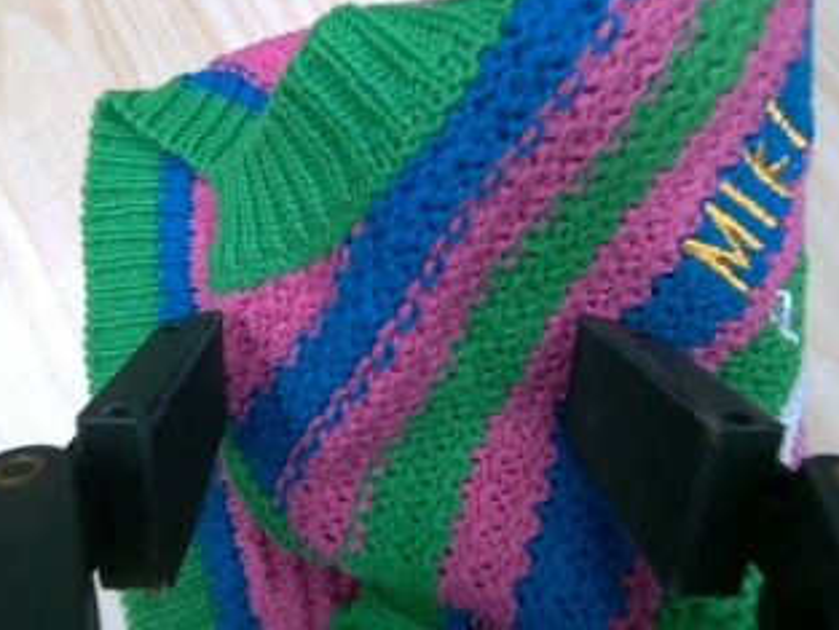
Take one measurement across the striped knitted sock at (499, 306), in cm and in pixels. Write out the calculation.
Real span ≈ 12.6 cm
Opposite edges: (89, 306), (800, 306)
Span in the image = 800 − 89 = 711 px
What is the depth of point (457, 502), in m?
0.09
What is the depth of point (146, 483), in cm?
6.2
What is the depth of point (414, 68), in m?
0.08
